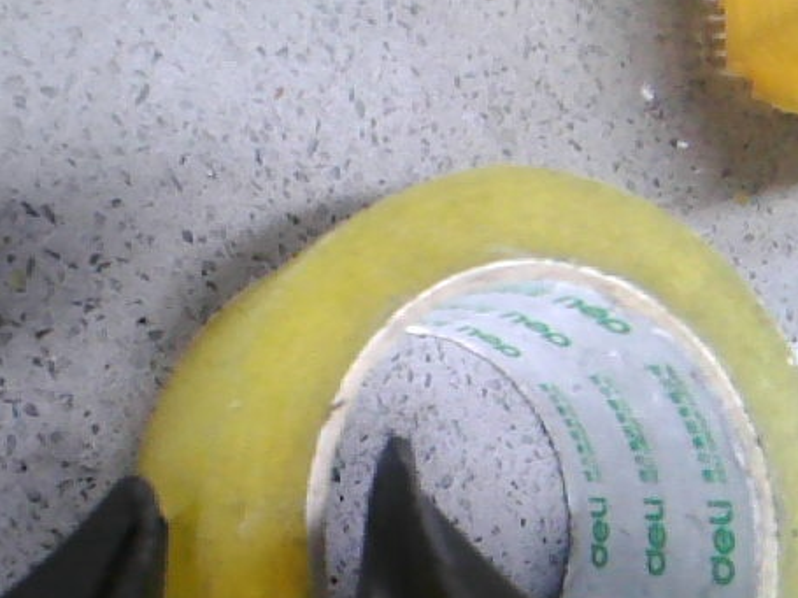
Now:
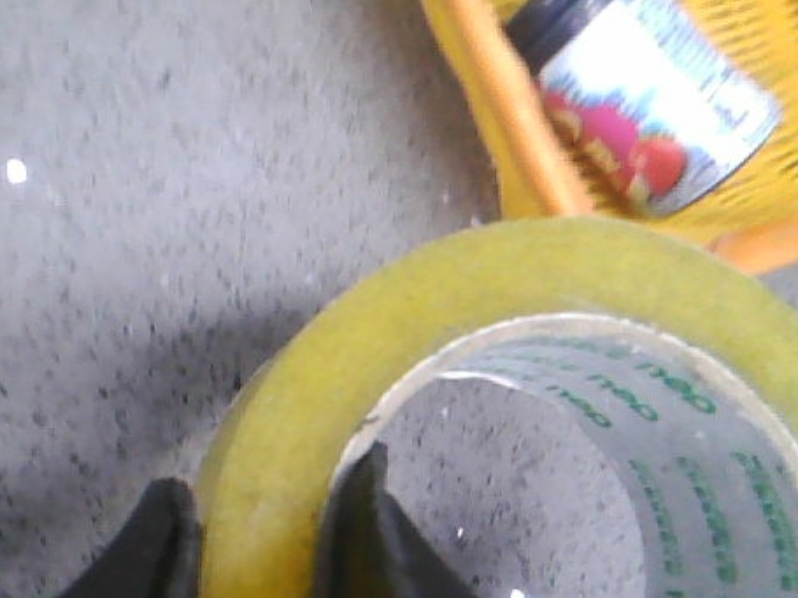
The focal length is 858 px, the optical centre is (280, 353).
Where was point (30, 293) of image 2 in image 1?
[96, 84]
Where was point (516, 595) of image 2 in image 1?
hidden
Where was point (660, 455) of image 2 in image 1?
moved
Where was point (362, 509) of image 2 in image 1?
on the gripper
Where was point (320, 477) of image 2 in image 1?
moved
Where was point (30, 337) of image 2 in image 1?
[93, 146]
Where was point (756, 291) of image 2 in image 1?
moved
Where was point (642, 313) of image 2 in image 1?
moved
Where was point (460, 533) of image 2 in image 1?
hidden
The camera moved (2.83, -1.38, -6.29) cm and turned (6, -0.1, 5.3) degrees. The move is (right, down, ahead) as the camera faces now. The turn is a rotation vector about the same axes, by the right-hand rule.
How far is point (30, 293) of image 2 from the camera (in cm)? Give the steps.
Same point in image 1: (96, 84)
Lens distortion: small
Without the rotation = (96, 84) rotated by (-6, 0.1, -5.3) degrees = (83, 197)
Disparity in y = 197 - 293 = -96 px
Pixels from centre = 197 - 353 = -156 px
Depth = (focal length · move down - pixels from centre · move ahead) / disparity = (858 · (-1.38) - (-156) · (-6.29)) / (-96) = (-1184.04 - 981.24) / (-96) = -2165.28 / (-96) = 22.6 cm
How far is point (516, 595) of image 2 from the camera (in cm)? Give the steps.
Same point in image 1: hidden, so can't triangulate
Estimated depth ≈ 25.0 cm
